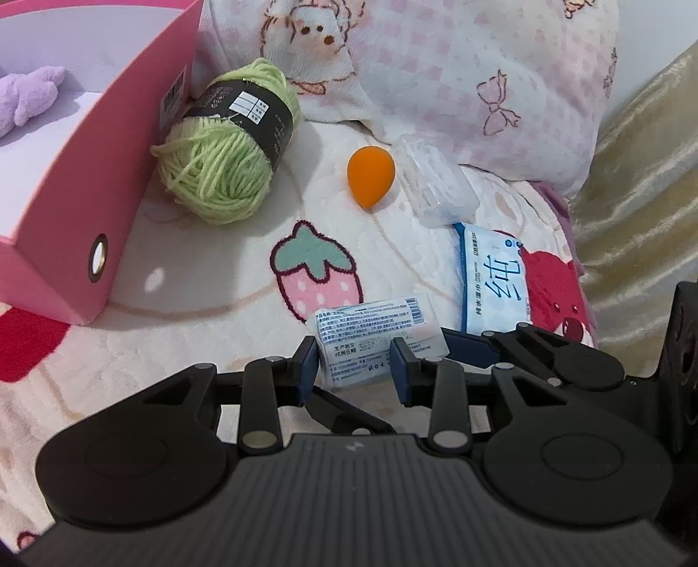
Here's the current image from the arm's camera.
[request] distance camera the spot at pixel 396,61
[reply] 9.0 inches
[request] Give me the direct distance from the spot at pixel 138,224 to the spot at pixel 151,407.
[reply] 5.6 inches
[request] Along the viewing direction, how far away is the spot at pixel 554,36?
[reply] 8.9 inches
[request] How far is the spot at pixel 556,87 from where the picture was taken?
[reply] 10.5 inches
